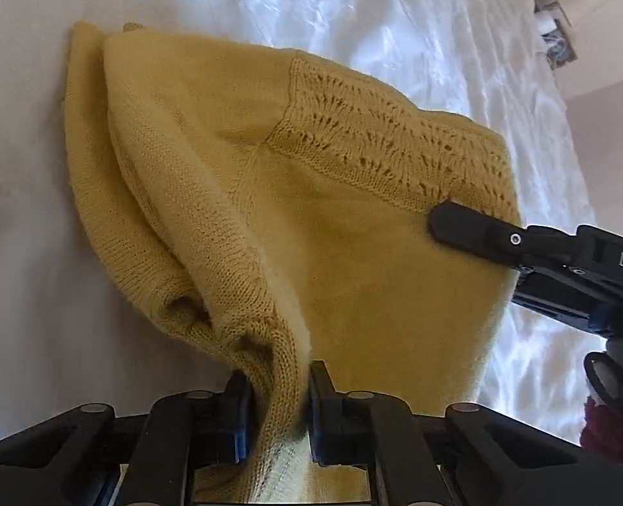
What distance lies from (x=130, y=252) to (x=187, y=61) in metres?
0.090

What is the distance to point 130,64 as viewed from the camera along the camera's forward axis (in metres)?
0.161

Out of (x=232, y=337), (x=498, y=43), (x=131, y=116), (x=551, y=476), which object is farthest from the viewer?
(x=498, y=43)

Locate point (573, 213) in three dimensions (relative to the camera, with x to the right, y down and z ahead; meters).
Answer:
(0.545, -0.084, 0.887)

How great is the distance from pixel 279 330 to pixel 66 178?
0.363ft

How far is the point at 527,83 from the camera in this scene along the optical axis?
886mm

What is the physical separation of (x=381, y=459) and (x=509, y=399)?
0.463 m

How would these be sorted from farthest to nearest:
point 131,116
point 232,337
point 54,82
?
point 54,82
point 131,116
point 232,337

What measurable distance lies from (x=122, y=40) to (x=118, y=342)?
0.399 ft

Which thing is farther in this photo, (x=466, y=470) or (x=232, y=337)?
(x=232, y=337)

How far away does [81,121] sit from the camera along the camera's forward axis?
0.162 meters

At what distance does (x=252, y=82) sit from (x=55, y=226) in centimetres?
9.8

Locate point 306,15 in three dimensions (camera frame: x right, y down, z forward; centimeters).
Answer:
(-0.1, -17.3, 31.8)

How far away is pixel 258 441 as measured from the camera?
4.35 inches

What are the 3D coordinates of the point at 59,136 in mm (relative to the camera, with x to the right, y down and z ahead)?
(-98, -46, 165)

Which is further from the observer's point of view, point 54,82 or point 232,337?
point 54,82

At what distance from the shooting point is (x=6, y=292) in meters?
0.142

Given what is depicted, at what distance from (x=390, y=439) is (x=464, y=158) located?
157 millimetres

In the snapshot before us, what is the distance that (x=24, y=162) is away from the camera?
0.154 metres

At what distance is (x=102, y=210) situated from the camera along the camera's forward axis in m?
0.149

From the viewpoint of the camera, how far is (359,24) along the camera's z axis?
1.218 feet

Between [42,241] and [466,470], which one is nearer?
[466,470]

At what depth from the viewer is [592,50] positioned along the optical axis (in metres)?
1.899
